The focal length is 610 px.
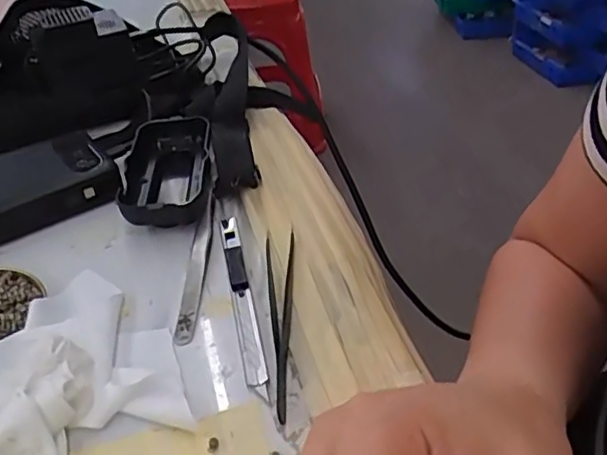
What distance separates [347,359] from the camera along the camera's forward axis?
11.70 inches

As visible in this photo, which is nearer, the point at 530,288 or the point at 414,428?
the point at 414,428

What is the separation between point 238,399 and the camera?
28.2 cm

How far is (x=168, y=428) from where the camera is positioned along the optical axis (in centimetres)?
27.1

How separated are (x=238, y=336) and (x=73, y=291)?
3.99 inches

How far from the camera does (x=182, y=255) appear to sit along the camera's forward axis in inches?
14.38

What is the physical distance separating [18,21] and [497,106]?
185.7cm

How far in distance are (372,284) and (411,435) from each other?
0.566 ft

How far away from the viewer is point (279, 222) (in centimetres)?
37.3

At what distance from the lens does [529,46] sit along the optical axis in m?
2.270

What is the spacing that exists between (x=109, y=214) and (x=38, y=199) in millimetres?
44

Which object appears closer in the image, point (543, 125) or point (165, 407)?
point (165, 407)

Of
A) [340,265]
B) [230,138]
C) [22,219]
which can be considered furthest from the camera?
[230,138]

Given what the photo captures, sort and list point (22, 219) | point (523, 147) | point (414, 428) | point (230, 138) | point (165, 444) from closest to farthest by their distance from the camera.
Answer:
point (414, 428) < point (165, 444) < point (22, 219) < point (230, 138) < point (523, 147)

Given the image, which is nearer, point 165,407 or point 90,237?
point 165,407

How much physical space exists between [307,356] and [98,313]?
11.3 cm

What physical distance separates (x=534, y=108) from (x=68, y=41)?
187.4 cm

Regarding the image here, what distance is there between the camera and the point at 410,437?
0.558ft

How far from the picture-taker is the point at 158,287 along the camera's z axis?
0.347 m

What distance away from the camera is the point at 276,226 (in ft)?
1.214

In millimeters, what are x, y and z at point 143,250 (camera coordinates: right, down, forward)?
(-98, 14, 375)

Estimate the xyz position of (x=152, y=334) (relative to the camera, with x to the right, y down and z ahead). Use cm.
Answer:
(-7.8, 5.5, 31.7)

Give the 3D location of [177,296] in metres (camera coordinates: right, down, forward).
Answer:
(-0.070, 0.038, 0.338)
